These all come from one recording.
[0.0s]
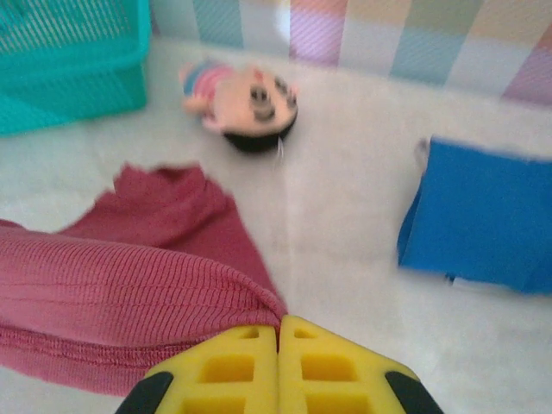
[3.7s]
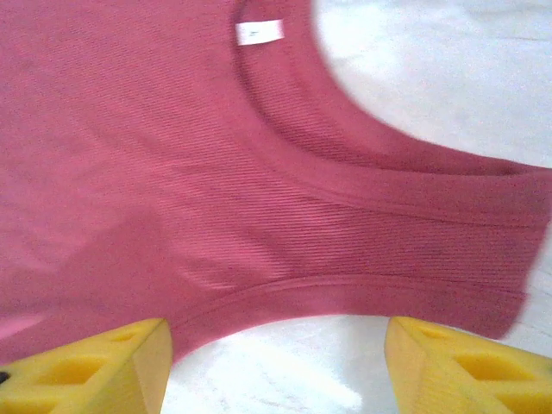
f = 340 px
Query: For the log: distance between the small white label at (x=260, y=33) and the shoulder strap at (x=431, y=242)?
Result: 13.5 cm.
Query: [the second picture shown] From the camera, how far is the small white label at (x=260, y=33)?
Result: 17.6 cm.
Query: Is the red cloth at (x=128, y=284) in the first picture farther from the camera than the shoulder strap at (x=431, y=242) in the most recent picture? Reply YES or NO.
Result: NO.
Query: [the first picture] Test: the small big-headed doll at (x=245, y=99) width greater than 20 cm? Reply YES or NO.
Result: NO.
